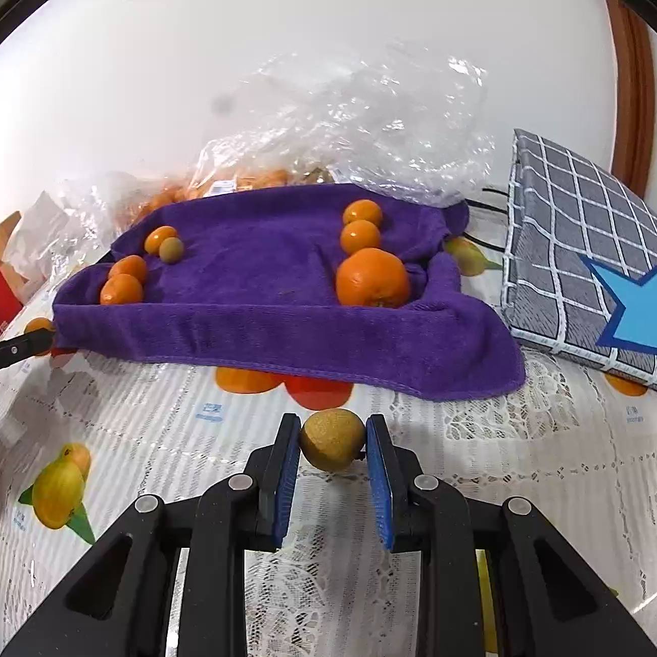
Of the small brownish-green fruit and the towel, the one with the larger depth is the towel.
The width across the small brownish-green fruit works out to 23 mm.
